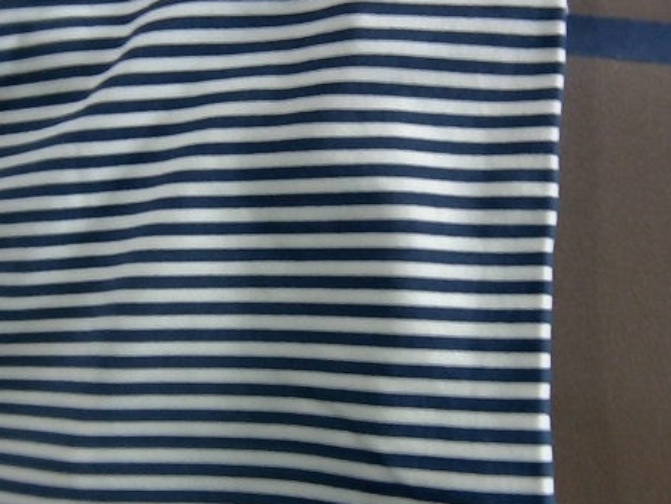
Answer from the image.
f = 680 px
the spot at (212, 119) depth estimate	18cm
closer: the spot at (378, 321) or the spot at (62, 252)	the spot at (378, 321)
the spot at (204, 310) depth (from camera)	17cm
